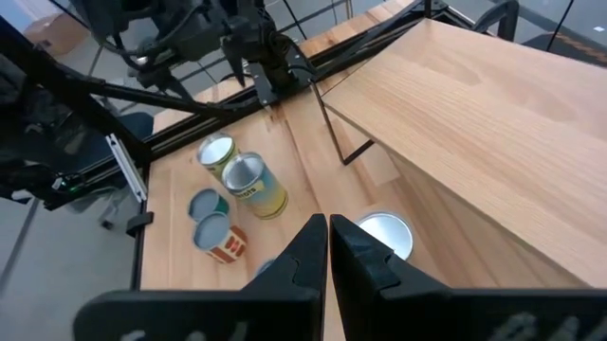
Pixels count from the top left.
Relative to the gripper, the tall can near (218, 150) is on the left.
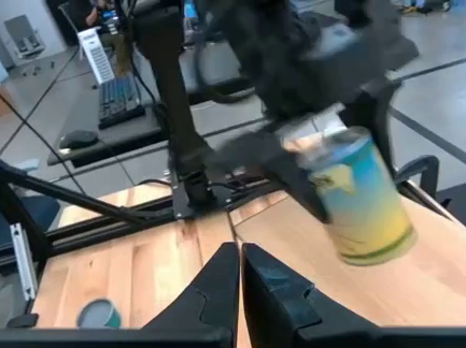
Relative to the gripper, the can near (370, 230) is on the right.
